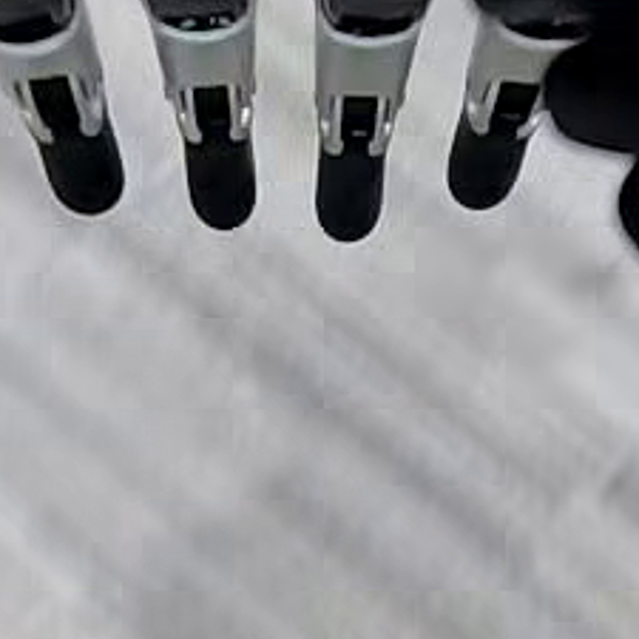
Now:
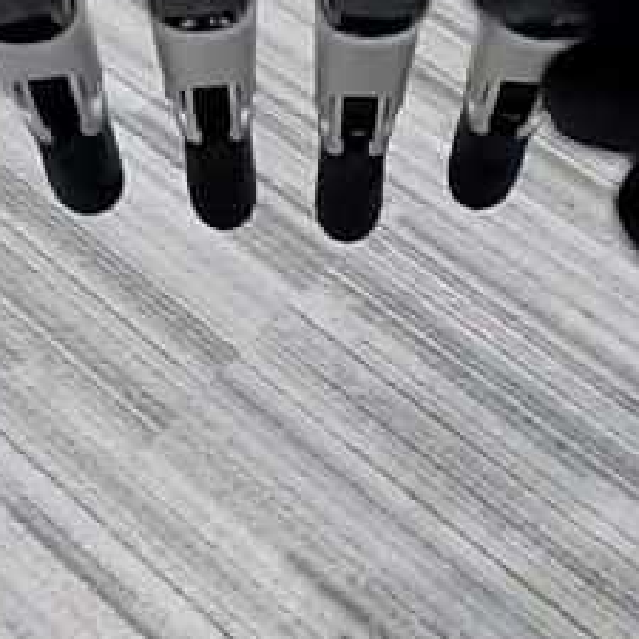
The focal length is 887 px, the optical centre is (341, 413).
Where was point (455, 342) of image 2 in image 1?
[217, 302]
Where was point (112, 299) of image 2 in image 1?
out of view
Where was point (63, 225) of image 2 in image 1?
out of view
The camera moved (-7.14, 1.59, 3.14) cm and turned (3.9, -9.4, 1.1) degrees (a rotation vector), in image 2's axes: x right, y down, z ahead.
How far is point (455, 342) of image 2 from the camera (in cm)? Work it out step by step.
In image 1: (217, 302)
Lens distortion: small
With the camera's turn undone = (217, 302) rotated by (-3.9, 9.4, -1.1) degrees = (362, 365)
Disparity in x = 362 − 455 = -93 px
Pixels from centre = 362 − 341 = 21 px
Depth = (focal length × move right − pixels from centre × move ahead) / disparity = (887 × (-7.14) − 21 × 3.14) / (-93) = (-6333.18 − 65.94) / (-93) = -6399.12 / (-93) = 68.8 cm
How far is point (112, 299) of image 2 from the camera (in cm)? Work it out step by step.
In image 1: out of view, so can't triangulate
Depth by eye ≈ 70.1 cm
